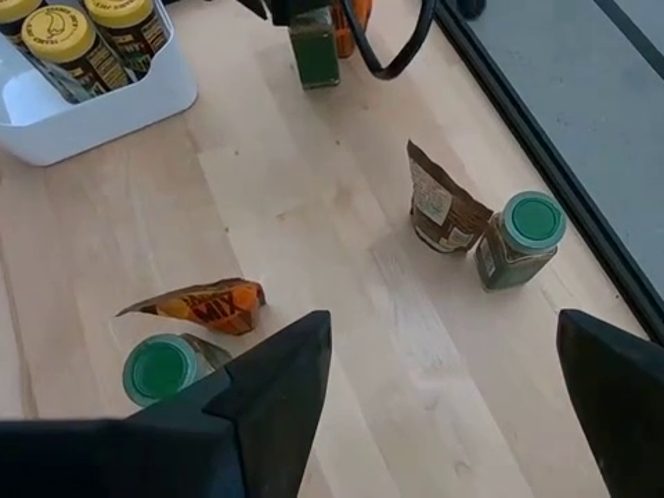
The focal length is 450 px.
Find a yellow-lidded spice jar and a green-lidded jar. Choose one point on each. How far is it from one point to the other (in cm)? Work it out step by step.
Yellow-lidded spice jar: pixel (58, 33), depth ≈ 35.3 cm
Green-lidded jar: pixel (516, 249), depth ≈ 31.8 cm
Gap across the image ≈ 39.3 cm
Depth gap = 35.3 − 31.8 = 3.5 cm
Straight-line distance = √(gap across the image² + depth gap²) = √(39.3² + 3.5²) = 39.5 cm
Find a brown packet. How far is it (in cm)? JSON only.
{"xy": [448, 215], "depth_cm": 36.0}
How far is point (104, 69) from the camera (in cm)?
38.9
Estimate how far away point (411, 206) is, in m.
0.416
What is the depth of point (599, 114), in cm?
151.1
